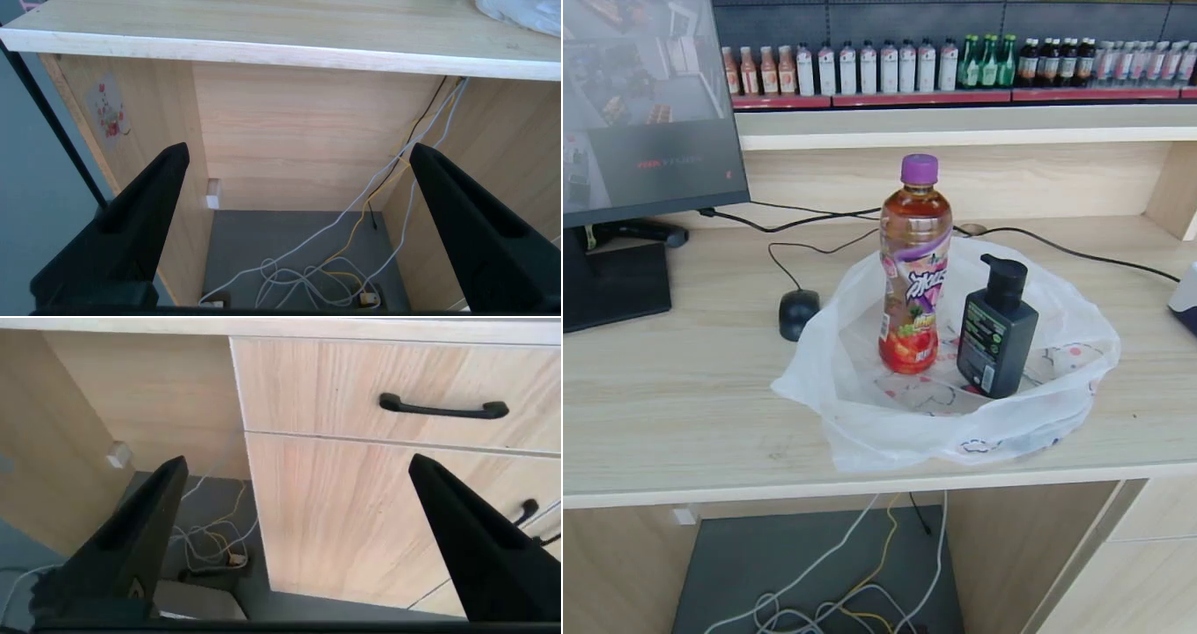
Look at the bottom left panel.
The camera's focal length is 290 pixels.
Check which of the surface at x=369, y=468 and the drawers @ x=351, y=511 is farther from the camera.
the drawers @ x=351, y=511
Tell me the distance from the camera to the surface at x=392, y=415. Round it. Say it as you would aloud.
thirty-five centimetres
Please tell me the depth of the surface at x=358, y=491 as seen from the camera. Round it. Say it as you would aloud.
forty-six centimetres
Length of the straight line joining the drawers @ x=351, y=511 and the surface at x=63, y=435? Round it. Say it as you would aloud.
ninety-six centimetres
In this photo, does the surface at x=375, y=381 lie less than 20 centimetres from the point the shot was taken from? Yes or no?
no
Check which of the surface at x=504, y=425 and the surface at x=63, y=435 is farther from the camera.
the surface at x=63, y=435
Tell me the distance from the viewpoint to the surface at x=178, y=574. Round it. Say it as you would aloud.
one hundred eight centimetres
